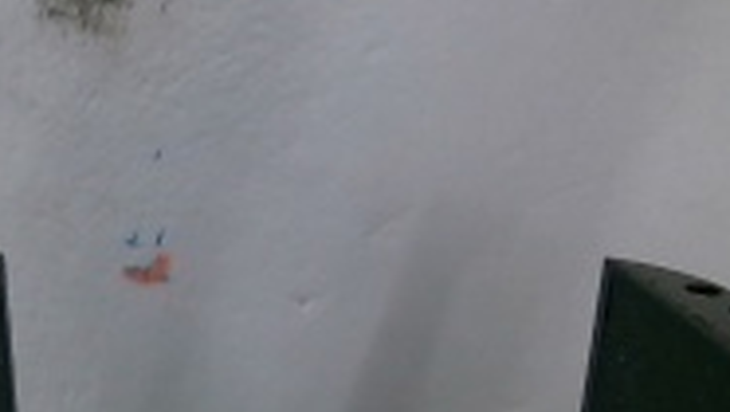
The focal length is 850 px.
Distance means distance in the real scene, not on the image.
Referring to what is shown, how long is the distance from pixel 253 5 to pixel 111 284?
5.7 centimetres

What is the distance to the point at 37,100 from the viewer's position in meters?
0.151

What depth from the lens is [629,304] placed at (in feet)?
0.327

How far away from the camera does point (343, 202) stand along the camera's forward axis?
0.154m

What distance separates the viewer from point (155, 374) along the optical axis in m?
0.159

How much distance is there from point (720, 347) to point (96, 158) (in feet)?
0.357

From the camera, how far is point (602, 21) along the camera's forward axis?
0.496ft

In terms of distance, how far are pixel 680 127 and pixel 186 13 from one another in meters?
0.086

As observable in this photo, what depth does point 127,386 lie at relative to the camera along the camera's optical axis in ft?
0.521

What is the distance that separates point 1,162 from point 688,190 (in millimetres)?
122

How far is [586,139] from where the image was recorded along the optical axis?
154 millimetres

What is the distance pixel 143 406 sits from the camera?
15.9cm

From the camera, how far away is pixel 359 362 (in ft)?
0.520

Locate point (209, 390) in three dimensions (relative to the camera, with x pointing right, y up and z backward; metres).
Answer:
(-0.030, -0.035, -0.159)

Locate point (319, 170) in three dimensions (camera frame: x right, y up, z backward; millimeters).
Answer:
(-9, 6, -154)

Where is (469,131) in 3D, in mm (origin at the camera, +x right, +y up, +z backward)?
(17, 13, -153)

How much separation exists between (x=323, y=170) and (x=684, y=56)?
0.062 metres

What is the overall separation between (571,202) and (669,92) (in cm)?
2.3
